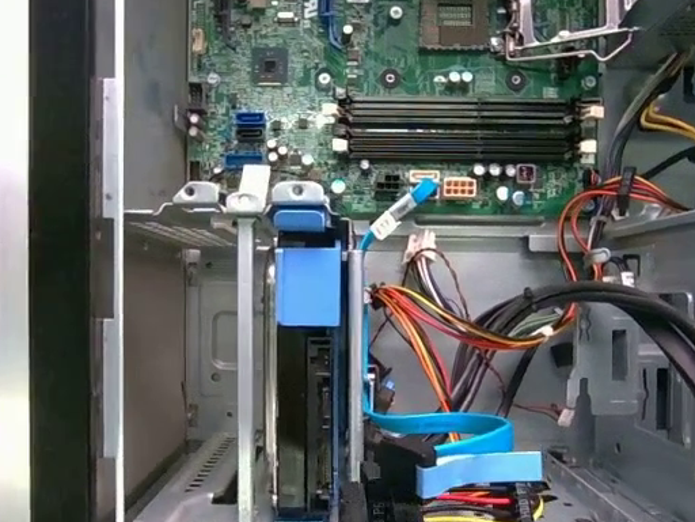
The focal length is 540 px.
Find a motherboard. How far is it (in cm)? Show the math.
Pixel: (363, 80)
Edge pixels: (190, 93), (597, 93)
Span in pixels = 597 - 190 = 407 px
Physical span ≈ 24.2 cm
Depth = focal length × physical span / span in pixels = 540 × 24.2 / 407 = 32.1 cm
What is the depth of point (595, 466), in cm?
31.9
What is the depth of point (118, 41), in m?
0.171
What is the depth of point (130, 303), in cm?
23.8
